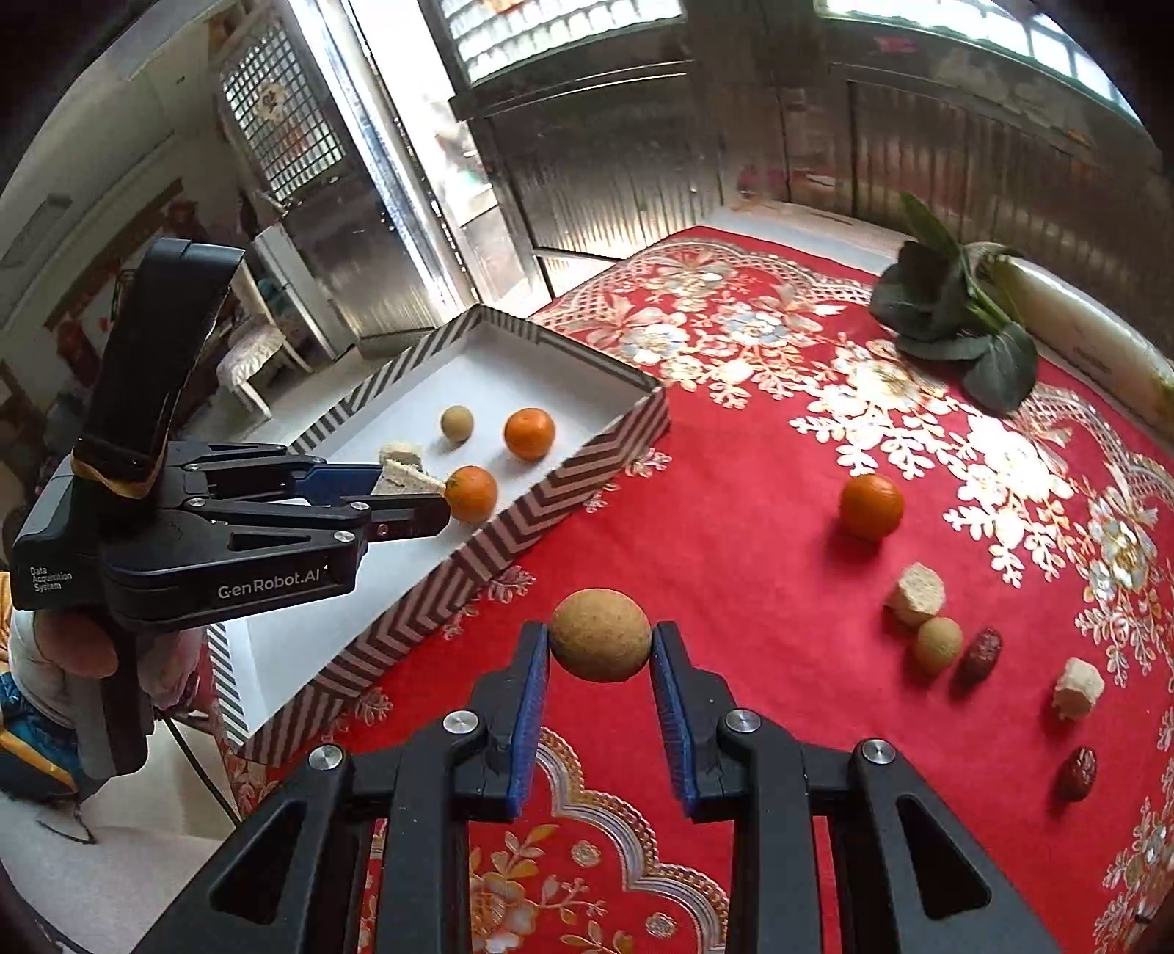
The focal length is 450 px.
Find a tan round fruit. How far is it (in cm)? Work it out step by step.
Pixel: (601, 637)
Edge pixels: (549, 635), (650, 635)
Size in the image = 650 - 549 = 101 px
Actual size ~ 2.7 cm
Distance from the camera = focal length * actual size / size in the image = 450 * 2.7 / 101 = 12.0 cm
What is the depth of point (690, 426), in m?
0.267
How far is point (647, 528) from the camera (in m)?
0.235
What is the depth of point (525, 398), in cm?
31.8
